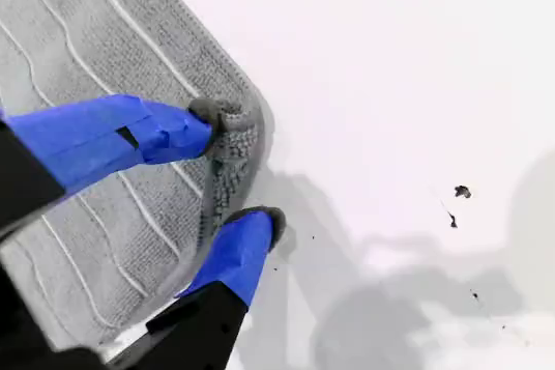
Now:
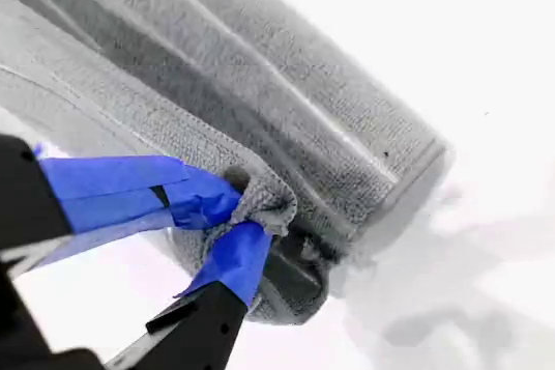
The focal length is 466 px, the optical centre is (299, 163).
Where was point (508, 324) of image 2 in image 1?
out of view
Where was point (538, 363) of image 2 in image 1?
out of view
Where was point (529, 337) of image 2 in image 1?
out of view
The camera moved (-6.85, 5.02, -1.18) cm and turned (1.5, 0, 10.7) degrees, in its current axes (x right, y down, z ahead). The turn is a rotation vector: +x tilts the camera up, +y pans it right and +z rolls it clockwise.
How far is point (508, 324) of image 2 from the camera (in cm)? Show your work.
Match in image 1: out of view, so can't triangulate
Depth ~ 18.9 cm
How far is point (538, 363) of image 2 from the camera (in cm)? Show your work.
Match in image 1: out of view, so can't triangulate
Depth ~ 18.8 cm
